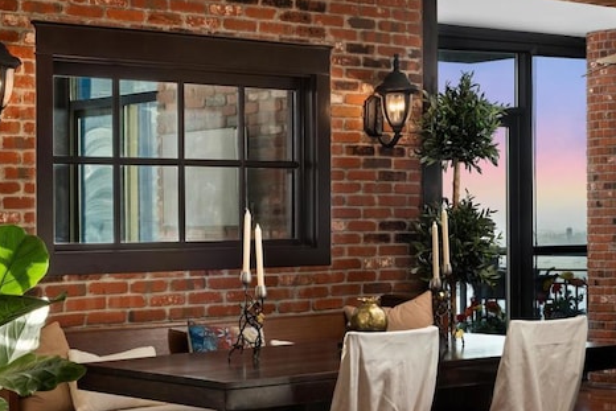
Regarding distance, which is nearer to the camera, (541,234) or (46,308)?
(46,308)

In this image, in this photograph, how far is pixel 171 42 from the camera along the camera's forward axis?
22.2 ft

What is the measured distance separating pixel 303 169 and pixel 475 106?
40.7 inches

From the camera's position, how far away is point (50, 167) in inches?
252

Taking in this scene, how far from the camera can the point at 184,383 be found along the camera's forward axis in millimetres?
4675

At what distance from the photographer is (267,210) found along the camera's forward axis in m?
7.27

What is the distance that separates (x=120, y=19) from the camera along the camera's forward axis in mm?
6597

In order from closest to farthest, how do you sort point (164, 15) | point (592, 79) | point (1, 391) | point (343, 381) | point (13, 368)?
point (13, 368)
point (343, 381)
point (1, 391)
point (164, 15)
point (592, 79)

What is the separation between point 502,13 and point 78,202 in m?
4.46

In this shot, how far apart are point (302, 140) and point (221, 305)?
1040 millimetres

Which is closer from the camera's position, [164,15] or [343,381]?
[343,381]

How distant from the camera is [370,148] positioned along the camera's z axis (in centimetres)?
757

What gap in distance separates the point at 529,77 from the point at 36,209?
564 cm

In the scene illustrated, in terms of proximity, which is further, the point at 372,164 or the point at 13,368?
the point at 372,164

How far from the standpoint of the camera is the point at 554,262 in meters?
11.2

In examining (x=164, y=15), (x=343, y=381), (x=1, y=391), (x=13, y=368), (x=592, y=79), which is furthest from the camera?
(x=592, y=79)

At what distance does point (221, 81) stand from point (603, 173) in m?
4.68

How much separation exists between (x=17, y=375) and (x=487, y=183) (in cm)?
760

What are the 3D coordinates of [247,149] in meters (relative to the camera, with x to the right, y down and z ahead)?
(-0.31, -0.29, 7.18)

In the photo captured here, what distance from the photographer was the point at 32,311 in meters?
3.73

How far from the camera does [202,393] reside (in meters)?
4.61

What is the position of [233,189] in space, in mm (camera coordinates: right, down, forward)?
(-388, -82, 7129)

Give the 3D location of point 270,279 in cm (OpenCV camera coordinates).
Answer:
(-20, 39, 713)
